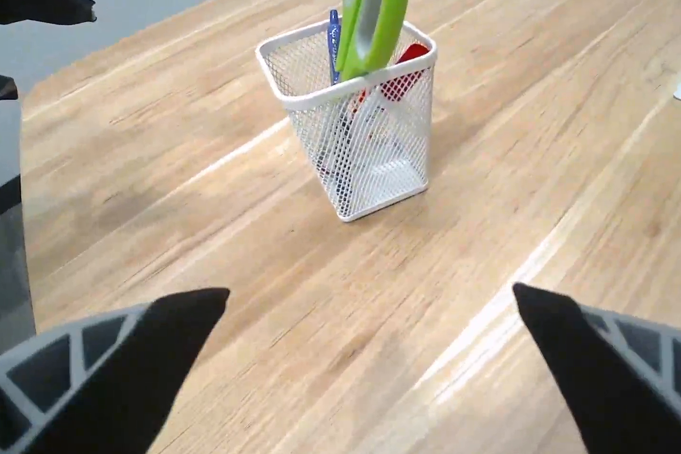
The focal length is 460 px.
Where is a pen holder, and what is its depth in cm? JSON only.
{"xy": [363, 128], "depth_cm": 26.7}
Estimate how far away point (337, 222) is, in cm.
32.5
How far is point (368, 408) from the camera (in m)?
0.22
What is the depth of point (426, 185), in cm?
32.7
